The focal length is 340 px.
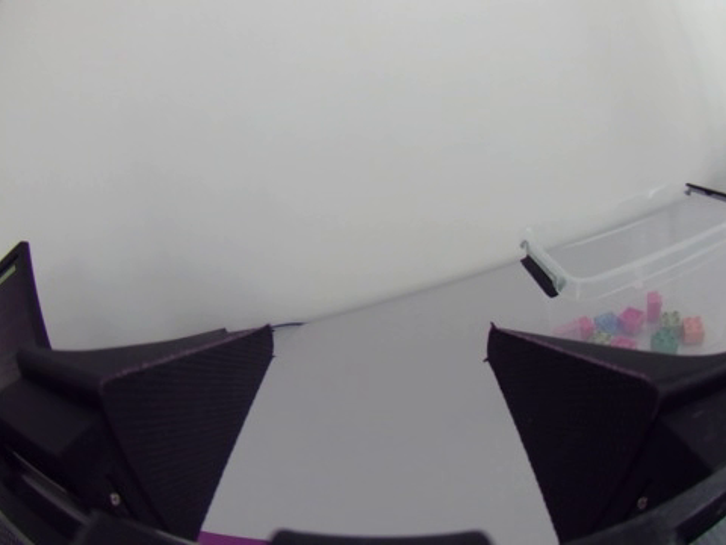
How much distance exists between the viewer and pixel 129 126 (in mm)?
695

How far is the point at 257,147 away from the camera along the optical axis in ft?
2.283

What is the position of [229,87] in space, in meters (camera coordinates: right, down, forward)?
(-0.309, -0.411, 0.651)

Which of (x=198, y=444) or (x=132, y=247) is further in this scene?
(x=132, y=247)

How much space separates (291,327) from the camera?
0.821 m

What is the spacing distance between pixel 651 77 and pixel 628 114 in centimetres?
14.9

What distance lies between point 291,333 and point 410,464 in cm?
50.0

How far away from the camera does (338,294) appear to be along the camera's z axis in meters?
0.799

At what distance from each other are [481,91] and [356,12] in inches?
12.61

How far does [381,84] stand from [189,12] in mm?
534

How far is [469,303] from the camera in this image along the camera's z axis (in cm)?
63.3

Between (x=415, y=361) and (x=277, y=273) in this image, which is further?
(x=277, y=273)

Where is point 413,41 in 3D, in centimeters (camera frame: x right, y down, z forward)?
(10.1, -47.7, 58.9)

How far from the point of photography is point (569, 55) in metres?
0.553

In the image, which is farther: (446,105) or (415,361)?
(446,105)

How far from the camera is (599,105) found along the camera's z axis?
0.584 meters

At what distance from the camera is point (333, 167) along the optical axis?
2.293 feet

